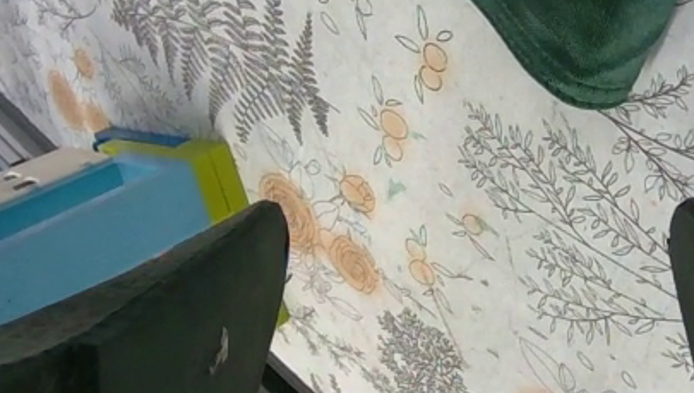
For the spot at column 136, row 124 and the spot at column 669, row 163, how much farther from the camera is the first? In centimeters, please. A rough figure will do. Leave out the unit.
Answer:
24
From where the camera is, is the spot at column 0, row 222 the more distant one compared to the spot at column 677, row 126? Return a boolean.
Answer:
true
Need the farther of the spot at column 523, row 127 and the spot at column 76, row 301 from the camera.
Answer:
spot at column 523, row 127
